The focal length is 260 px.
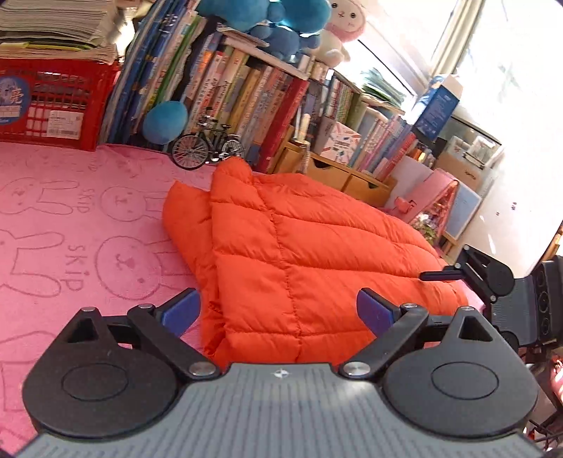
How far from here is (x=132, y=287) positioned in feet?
0.56

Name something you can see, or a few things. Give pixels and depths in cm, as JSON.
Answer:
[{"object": "orange jacket", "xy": [299, 254], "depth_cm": 20.2}]

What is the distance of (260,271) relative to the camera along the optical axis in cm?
17.4

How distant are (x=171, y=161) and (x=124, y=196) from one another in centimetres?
15.5

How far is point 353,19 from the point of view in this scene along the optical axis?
1.576ft

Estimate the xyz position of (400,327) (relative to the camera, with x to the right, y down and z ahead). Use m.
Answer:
(0.040, 0.033, 0.077)

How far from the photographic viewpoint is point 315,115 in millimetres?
570

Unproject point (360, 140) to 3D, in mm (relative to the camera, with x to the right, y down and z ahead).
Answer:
(226, -250, 690)

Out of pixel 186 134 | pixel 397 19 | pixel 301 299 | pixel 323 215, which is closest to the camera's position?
pixel 301 299

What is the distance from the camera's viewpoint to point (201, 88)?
401 millimetres

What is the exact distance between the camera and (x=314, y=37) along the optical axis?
432mm

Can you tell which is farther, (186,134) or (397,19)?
(397,19)

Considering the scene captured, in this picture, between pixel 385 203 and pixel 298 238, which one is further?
pixel 385 203

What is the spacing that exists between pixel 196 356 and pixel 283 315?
0.327 ft

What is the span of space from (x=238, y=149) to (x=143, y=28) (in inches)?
11.98

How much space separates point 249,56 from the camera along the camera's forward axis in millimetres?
411

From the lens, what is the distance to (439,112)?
730 millimetres

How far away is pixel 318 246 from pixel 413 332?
0.14 metres
